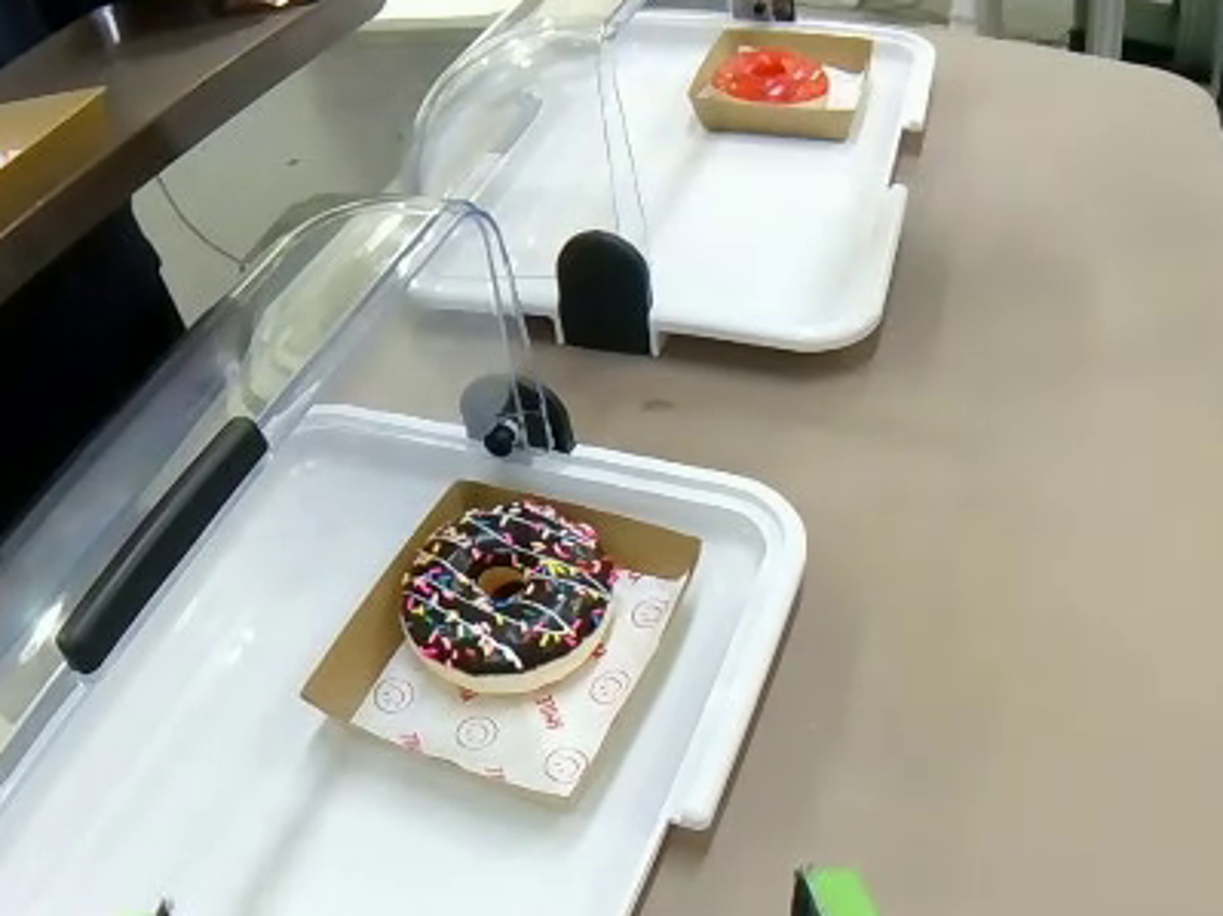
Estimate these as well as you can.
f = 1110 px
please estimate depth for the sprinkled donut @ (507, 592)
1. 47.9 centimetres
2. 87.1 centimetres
1.

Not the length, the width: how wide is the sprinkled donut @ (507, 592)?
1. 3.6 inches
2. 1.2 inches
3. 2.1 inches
1.

